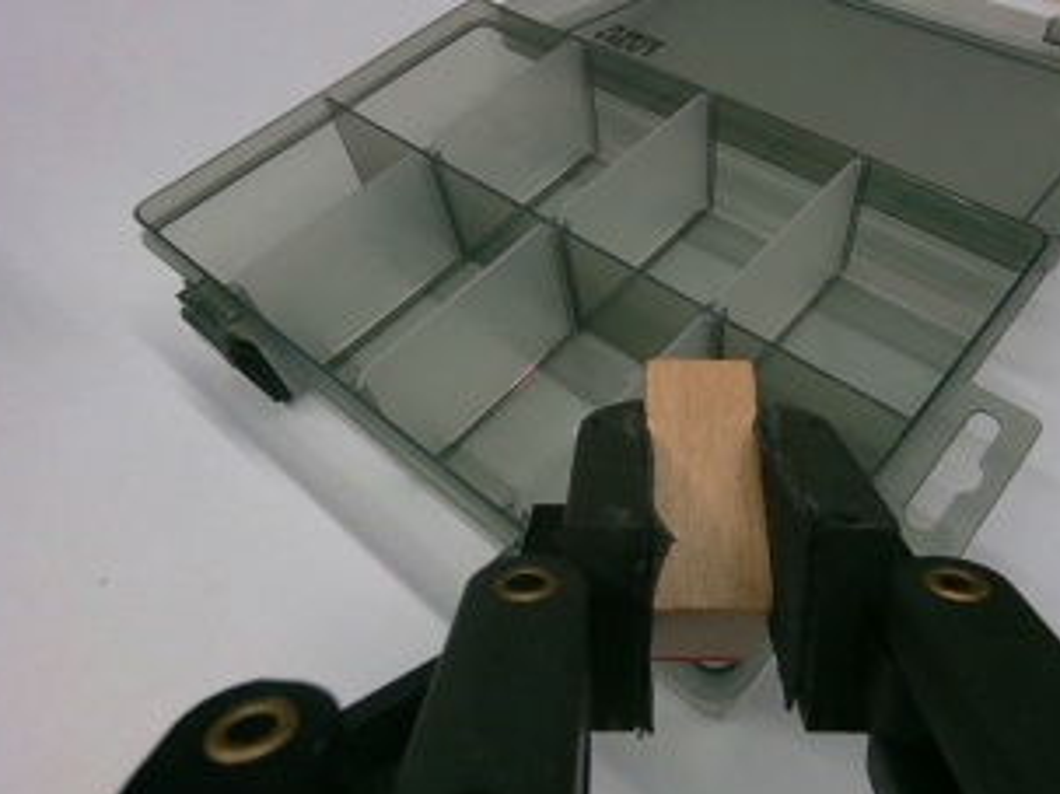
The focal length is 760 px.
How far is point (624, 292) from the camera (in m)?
0.185
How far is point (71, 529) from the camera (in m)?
0.195
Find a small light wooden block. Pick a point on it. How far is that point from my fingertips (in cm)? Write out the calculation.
Where the fingertips would meet: at (695, 463), depth ≈ 11.2 cm
Small light wooden block: at (711, 610), depth ≈ 7.9 cm
Forward = object depth - fingertip depth = 7.9 - 11.2 = -3.3 cm
Right of the fingertips ≈ -0.1 cm
Down from the fingertips ≈ 1.3 cm
Straight-line distance = sqrt(forward^2 + right^2 + down^2) = sqrt((-3.3)^2 + (-0.1)^2 + 1.3^2) = 3.5 cm
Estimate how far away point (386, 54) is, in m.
0.239
